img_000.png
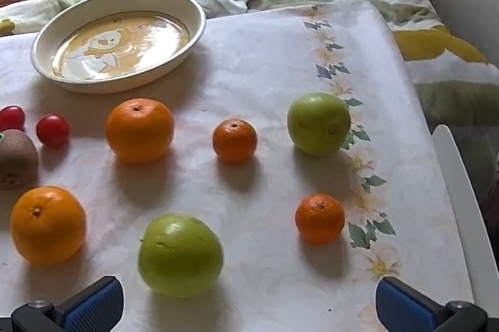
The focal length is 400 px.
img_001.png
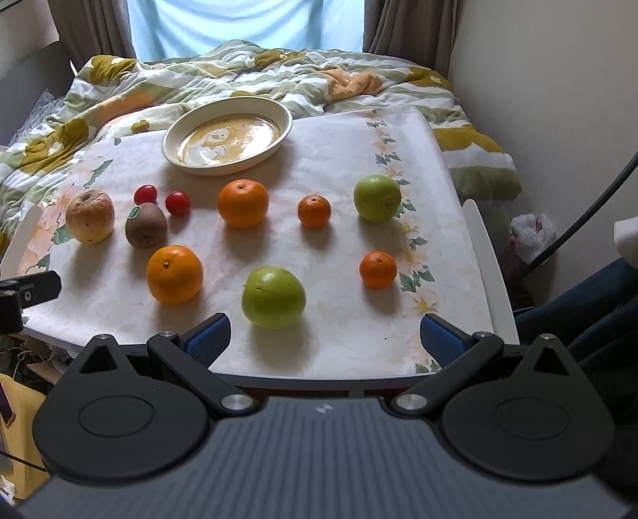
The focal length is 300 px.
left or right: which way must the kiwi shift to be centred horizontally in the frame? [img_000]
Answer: right
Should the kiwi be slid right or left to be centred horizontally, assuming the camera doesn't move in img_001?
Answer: right
